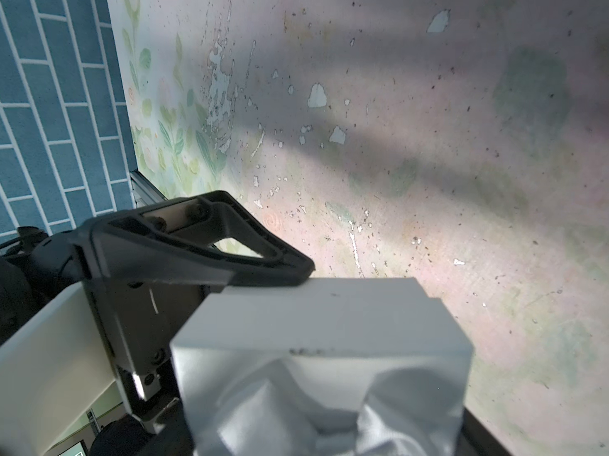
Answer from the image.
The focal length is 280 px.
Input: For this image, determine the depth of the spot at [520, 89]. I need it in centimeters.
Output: around 14.4cm
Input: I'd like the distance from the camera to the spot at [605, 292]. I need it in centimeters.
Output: around 13.9cm
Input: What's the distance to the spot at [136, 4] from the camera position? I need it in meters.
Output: around 0.407m
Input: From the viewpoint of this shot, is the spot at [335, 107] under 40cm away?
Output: yes
